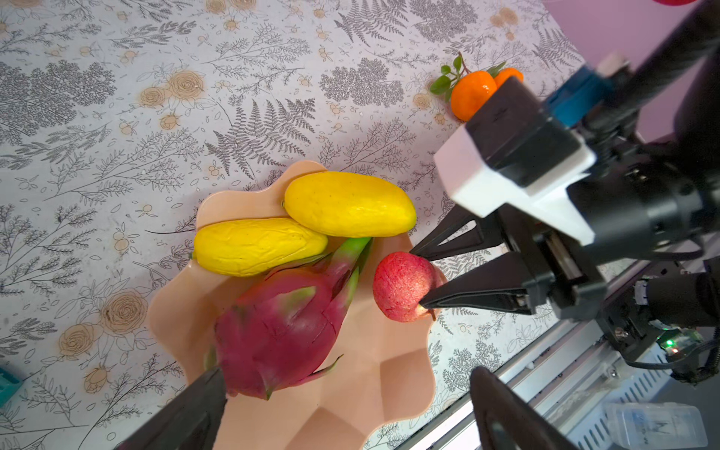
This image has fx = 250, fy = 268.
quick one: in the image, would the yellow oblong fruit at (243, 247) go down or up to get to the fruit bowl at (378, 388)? down
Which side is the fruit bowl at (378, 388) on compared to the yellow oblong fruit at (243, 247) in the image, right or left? right
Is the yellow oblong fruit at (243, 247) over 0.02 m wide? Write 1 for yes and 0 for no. 1
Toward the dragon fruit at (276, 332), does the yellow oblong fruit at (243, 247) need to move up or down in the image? down
